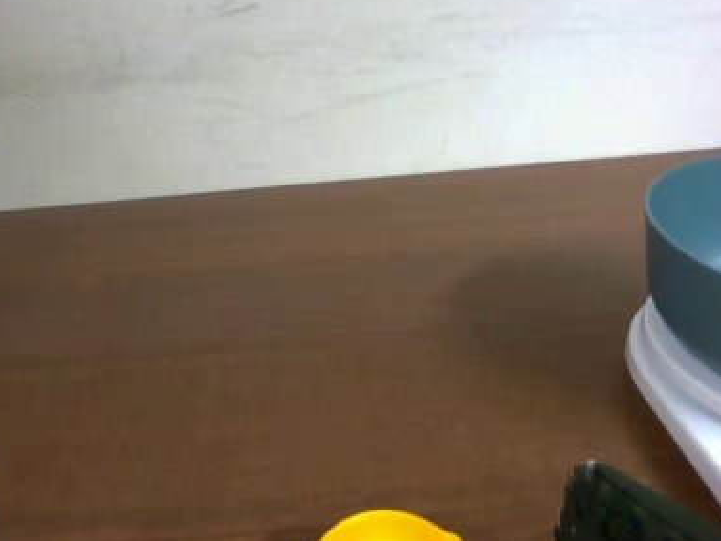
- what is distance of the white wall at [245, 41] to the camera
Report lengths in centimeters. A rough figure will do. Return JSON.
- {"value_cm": 55}
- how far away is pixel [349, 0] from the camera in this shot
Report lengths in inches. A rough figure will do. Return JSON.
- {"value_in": 22}
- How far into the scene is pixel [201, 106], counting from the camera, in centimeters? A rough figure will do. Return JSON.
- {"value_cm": 58}
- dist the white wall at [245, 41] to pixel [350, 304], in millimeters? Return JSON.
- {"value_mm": 278}
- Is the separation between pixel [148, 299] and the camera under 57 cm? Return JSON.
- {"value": true}
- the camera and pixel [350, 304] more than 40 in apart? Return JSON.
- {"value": false}
